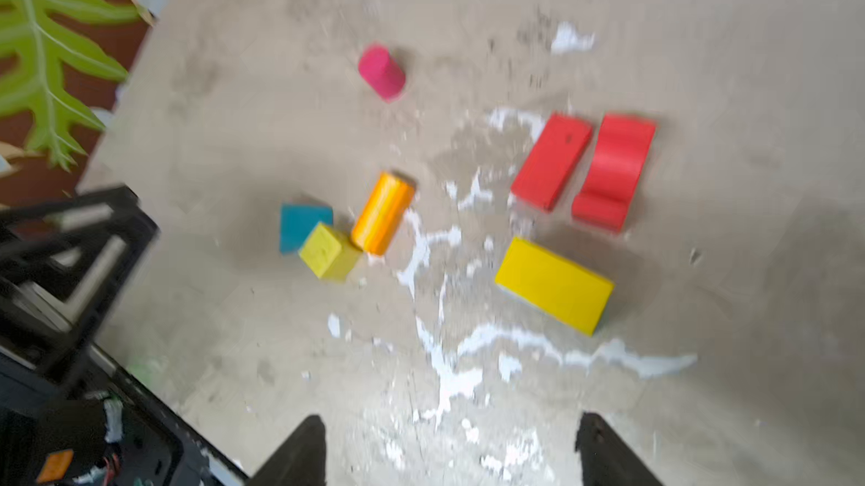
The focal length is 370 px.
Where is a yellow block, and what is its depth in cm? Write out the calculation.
Location: (554, 285)
Endpoints: (502, 262), (603, 310)
Size in the image = sqrt((603 - 502)^2 + (310 - 262)^2) = 112 px
Physical size ≈ 5.7 cm
Distance from the camera = focal length * physical size / size in the image = 370 * 5.7 / 112 = 18.8 cm
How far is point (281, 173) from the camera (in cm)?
35.5
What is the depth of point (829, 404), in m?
0.18
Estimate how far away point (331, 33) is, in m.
0.37
